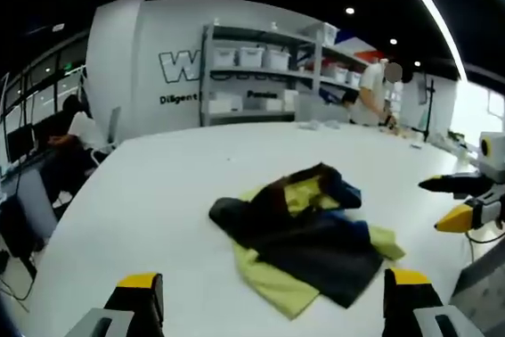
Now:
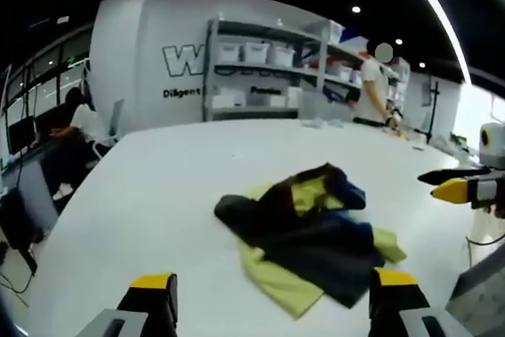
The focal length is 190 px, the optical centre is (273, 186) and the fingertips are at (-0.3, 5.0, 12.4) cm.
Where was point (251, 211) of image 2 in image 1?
[243, 212]
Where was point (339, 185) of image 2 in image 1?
[334, 185]
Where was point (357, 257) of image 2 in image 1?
[353, 256]
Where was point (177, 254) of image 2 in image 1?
[170, 258]
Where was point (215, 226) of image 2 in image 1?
[209, 228]
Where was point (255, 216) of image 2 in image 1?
[246, 217]
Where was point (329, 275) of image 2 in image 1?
[325, 274]
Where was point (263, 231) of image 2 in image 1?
[255, 232]
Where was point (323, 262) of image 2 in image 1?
[319, 262]
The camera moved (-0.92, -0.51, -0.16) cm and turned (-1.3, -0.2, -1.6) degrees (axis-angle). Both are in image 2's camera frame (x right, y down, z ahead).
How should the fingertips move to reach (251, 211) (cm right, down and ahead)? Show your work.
Match in image 1: (243, 212)
Lens distortion: small
Without the rotation = (243, 212) rotated by (1.3, 0.2, 1.6) degrees = (243, 207)
Shift in x = 243 - 251 = -8 px, too small to triangulate
Estimated depth ≈ 24.9 cm
Right of the camera = (x - centre x) × depth / focal length = (251 - 273) × 24.9 / 190 = -2.9 cm
Down from the camera = (y - centre y) × depth / focal length = (211 - 186) × 24.9 / 190 = 3.3 cm
Offset = (right, down, depth) - fingertips = (-2.9, 3.3, 24.9) - (-0.3, 5.0, 12.4) = (-2.6, -1.7, 12.5) cm
Would the fingertips close on that exact spot? no
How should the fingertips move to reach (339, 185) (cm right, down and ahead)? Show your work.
Match in image 1: (334, 185)
Lens distortion: small
Without the rotation = (334, 185) rotated by (1.3, 0.2, 1.6) degrees = (335, 182)
Shift in x = 335 - 339 = -4 px, too small to triangulate
Estimated depth ≈ 30.9 cm
Right of the camera ≈ 11.2 cm
Down from the camera ≈ -0.2 cm
Offset = (right, down, depth) - fingertips = (11.2, -0.2, 30.9) - (-0.3, 5.0, 12.4) = (11.5, -5.2, 18.5) cm
Would the fingertips close on that exact spot? no
